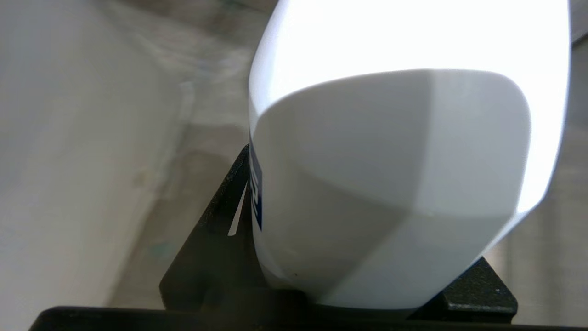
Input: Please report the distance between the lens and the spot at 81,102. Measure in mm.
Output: 304mm.
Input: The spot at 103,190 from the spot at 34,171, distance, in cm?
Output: I'd say 5.7cm.
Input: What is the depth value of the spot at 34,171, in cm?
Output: Close to 27.1cm.
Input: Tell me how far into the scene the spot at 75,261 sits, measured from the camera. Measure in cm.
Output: Roughly 27.5cm.
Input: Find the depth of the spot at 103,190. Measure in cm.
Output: That's 30.0cm.
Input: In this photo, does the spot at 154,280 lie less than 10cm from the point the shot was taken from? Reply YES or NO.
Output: NO.
